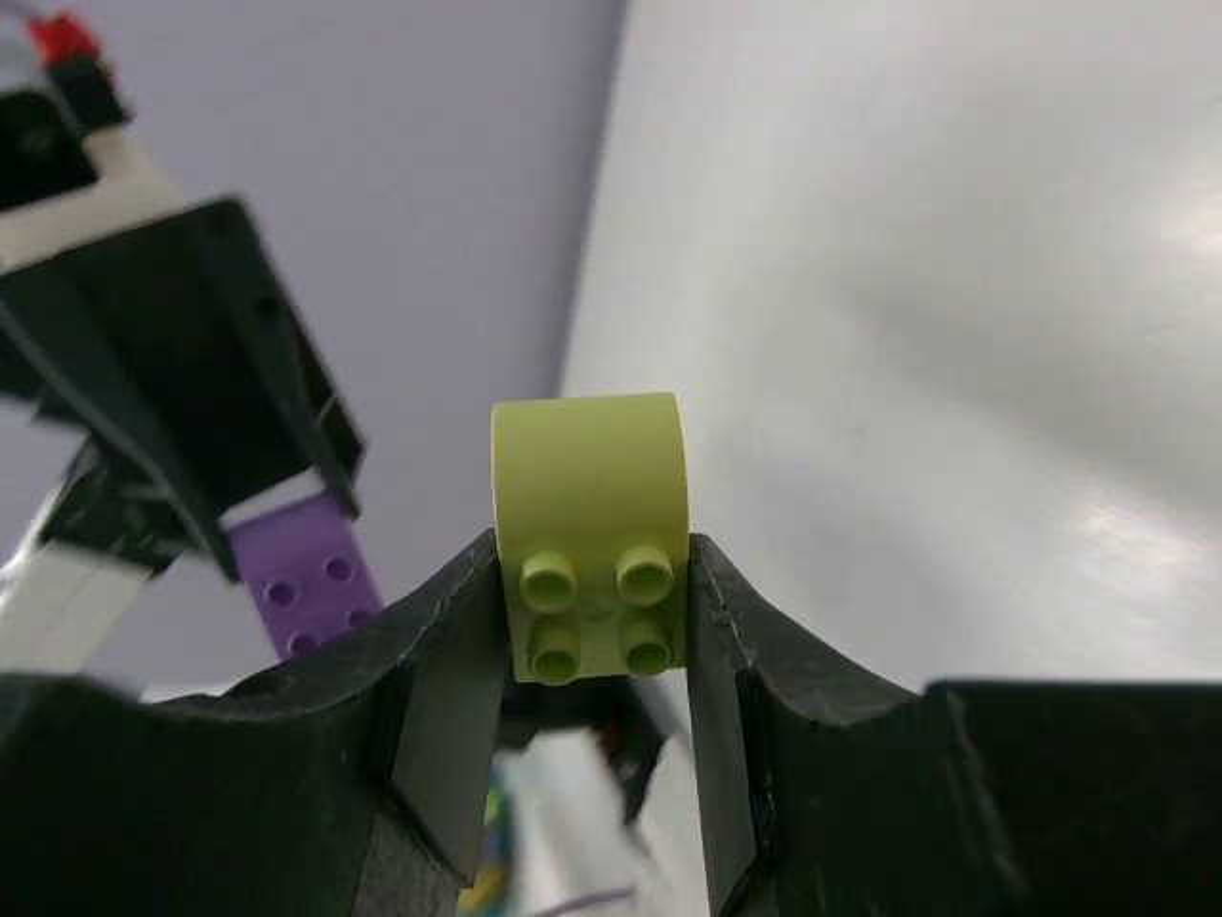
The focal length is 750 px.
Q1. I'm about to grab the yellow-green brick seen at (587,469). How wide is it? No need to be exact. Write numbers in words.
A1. three centimetres

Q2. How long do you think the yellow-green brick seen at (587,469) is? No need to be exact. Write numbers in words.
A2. five centimetres

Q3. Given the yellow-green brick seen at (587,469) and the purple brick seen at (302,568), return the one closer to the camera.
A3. the yellow-green brick

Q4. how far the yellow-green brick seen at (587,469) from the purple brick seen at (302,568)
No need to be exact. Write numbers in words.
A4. thirteen centimetres

